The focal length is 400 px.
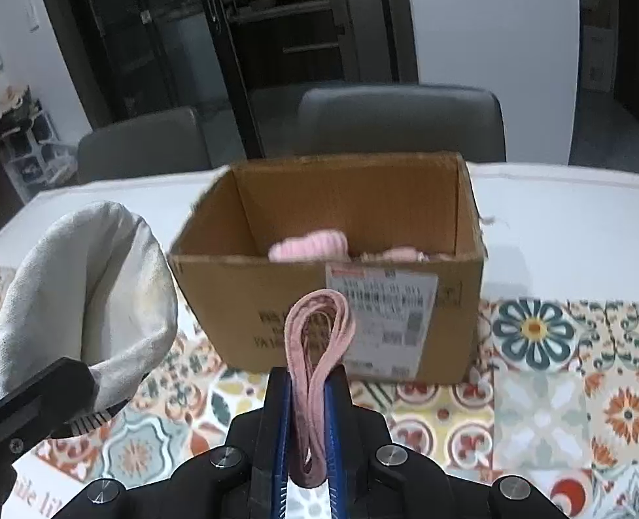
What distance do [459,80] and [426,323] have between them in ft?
4.07

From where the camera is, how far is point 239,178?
1.308 ft

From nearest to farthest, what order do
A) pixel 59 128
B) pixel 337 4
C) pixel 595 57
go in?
1. pixel 337 4
2. pixel 59 128
3. pixel 595 57

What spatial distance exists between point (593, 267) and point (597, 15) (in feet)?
10.95

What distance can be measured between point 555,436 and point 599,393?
0.07m

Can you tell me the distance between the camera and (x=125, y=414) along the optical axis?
1.186 feet

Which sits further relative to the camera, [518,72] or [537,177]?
[518,72]

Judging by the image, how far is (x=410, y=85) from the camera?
63.8cm

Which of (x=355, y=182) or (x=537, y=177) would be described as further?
(x=537, y=177)

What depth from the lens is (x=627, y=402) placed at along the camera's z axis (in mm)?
272

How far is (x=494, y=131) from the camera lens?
58.7cm

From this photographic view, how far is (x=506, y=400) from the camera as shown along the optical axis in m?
0.31

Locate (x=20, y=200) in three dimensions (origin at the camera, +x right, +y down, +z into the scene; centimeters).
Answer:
(-170.3, -35.1, 183.0)

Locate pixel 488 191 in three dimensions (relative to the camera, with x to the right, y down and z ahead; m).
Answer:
(0.245, -0.099, 0.545)

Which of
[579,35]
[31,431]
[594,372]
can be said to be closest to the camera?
[31,431]

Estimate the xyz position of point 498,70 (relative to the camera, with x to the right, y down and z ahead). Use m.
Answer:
(0.613, -0.646, 1.170)

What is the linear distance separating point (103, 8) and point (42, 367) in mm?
1958

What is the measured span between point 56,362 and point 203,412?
27.3 centimetres

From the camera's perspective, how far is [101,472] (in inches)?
12.21

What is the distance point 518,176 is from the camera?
565mm

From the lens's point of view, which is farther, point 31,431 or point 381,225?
point 381,225

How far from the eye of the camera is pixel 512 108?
1248 mm

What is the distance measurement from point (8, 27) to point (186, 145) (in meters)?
1.76
